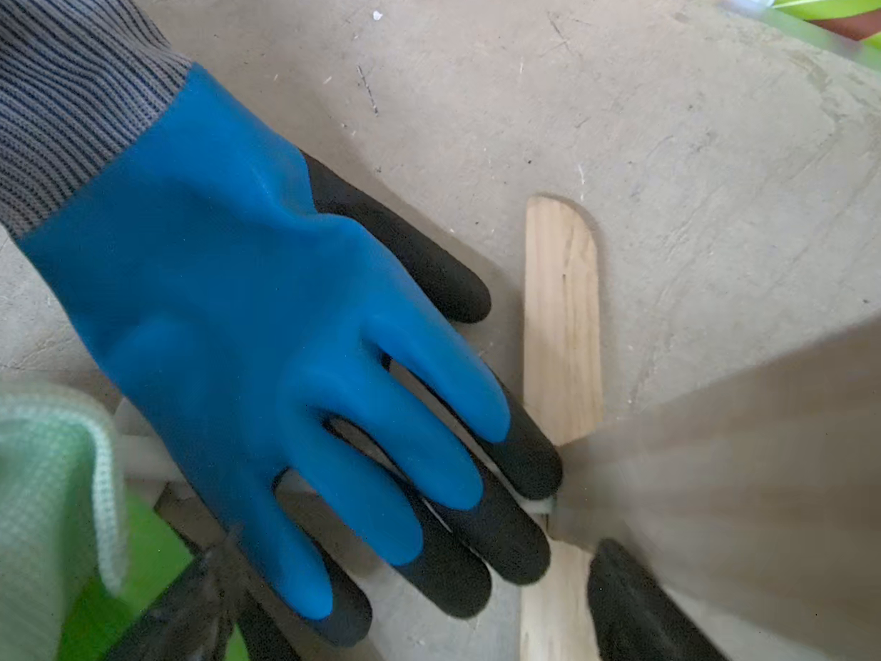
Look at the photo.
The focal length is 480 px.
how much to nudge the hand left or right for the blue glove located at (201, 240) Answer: It's 65 mm left.
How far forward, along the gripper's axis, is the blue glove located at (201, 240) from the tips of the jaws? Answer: I'd say 75 mm.
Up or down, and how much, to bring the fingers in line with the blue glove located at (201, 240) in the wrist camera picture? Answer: Shift 36 mm up to line up.
